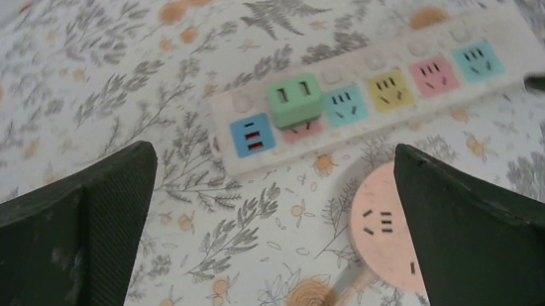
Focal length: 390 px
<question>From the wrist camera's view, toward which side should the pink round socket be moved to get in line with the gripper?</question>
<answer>Left</answer>
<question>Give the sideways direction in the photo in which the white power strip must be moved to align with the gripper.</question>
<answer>Left</answer>
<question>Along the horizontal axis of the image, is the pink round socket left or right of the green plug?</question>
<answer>Right</answer>
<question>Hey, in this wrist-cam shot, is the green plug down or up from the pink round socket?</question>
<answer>Up</answer>
